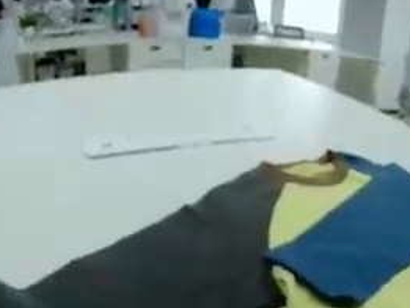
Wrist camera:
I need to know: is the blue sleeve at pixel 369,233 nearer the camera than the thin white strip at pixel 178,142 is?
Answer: yes
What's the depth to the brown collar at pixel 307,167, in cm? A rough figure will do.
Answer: It's about 44 centimetres away.
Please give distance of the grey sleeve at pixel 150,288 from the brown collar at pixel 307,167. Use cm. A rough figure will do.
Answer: I'd say 28 centimetres.
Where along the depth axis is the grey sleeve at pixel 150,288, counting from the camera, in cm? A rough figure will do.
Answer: I'd say 24 centimetres.
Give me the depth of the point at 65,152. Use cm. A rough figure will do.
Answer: The camera is 45 centimetres from the point at 65,152.
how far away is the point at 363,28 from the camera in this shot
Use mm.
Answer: Roughly 3667 millimetres from the viewpoint.
